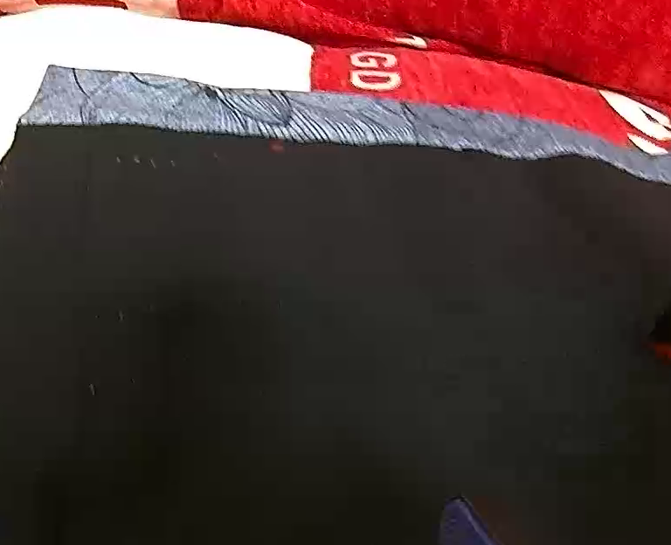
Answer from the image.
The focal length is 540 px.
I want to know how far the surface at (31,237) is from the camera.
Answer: 8 inches
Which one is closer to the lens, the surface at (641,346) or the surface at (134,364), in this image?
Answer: The surface at (134,364)
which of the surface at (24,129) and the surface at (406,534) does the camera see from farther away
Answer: The surface at (24,129)
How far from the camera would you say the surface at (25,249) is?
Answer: 8 inches
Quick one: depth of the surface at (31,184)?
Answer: 8 inches
